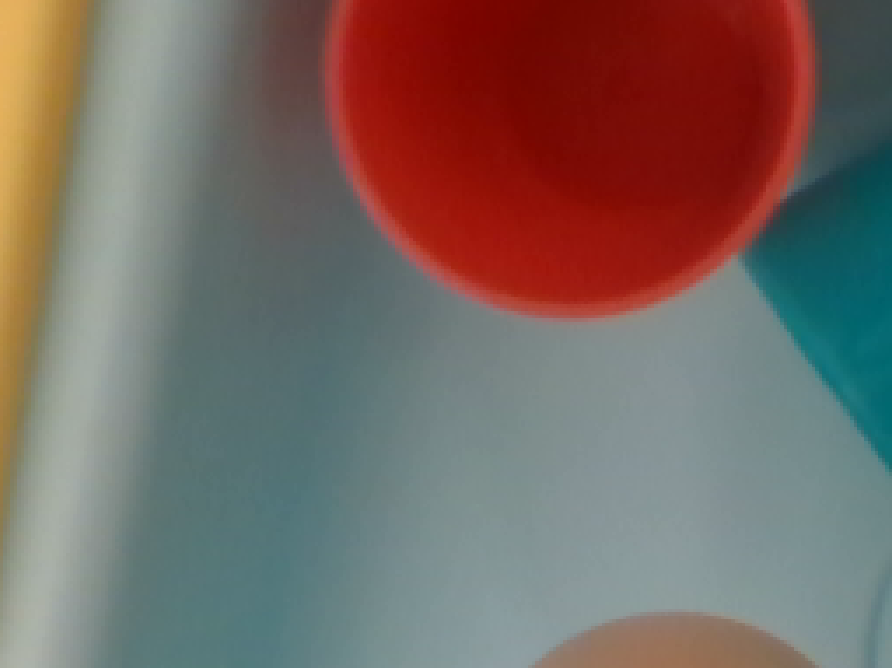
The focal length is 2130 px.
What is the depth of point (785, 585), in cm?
23.9
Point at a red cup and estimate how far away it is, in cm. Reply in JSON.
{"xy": [571, 78], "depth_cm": 23.2}
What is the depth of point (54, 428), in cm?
17.8
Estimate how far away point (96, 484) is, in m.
0.180
